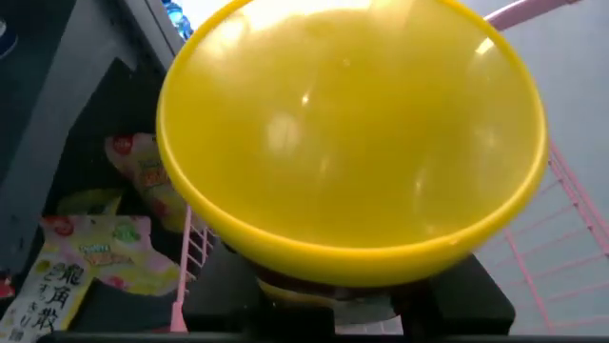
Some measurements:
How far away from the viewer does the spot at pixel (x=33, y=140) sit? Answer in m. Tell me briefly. Measured from the camera, the spot at pixel (x=33, y=140) is 0.231 m away.
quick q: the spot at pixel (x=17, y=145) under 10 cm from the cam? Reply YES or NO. NO
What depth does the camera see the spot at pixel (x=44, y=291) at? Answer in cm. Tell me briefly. The depth of the spot at pixel (x=44, y=291) is 55.4 cm.
